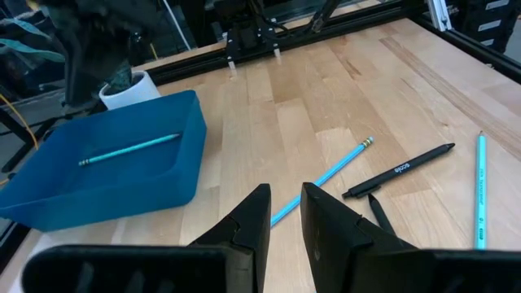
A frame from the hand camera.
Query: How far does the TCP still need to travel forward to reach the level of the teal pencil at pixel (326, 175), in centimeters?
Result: 19.0 centimeters ahead.
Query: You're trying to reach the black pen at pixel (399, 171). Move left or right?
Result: Should be right.
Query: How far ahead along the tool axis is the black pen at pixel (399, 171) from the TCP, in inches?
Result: That'd be 6.6 inches.
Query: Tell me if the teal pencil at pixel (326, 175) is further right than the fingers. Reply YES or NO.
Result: YES
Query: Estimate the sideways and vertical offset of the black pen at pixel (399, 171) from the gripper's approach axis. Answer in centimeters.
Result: You'd move 14.0 centimeters right and 6.6 centimeters down.
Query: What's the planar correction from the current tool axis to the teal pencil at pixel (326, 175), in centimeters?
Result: You'd move 6.5 centimeters right and 8.2 centimeters down.
